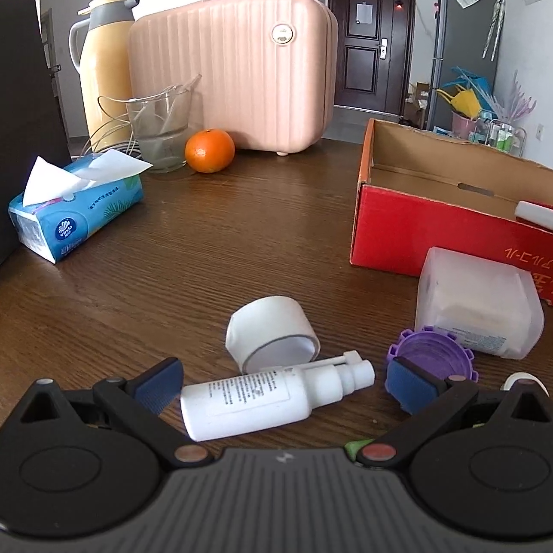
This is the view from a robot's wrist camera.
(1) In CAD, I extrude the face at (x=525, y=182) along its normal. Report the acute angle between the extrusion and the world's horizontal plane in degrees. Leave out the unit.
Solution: 1
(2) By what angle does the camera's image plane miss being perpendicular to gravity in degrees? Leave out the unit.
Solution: 49
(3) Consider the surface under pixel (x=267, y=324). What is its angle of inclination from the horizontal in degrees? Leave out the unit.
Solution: 21
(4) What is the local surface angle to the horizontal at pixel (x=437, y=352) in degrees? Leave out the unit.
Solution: 14
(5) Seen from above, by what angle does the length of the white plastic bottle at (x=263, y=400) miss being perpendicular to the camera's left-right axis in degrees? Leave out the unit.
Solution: 77
